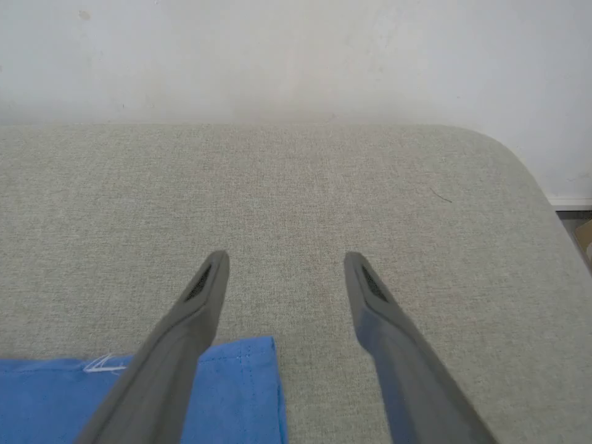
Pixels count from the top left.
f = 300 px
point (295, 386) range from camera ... 0.169 metres
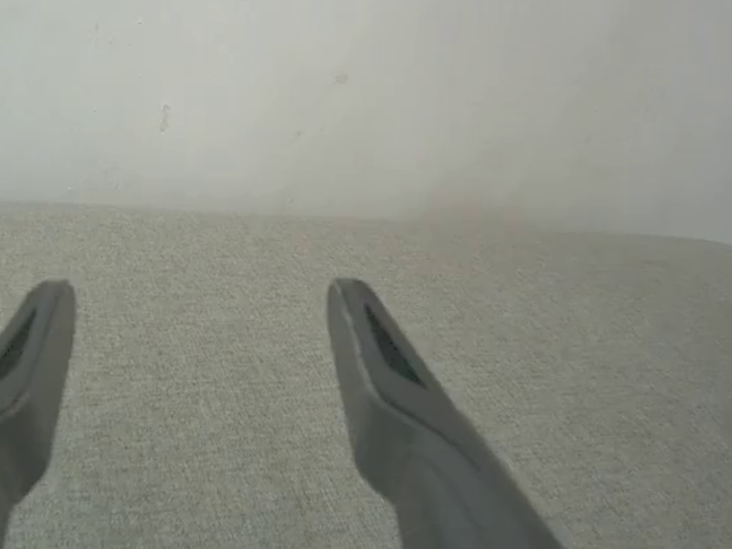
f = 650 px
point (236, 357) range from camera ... 0.258 metres
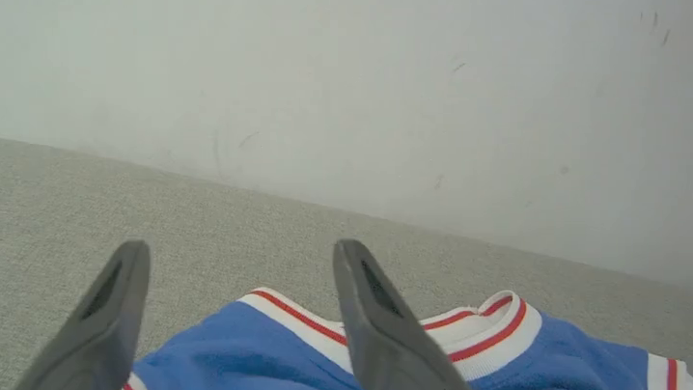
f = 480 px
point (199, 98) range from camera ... 0.532 metres
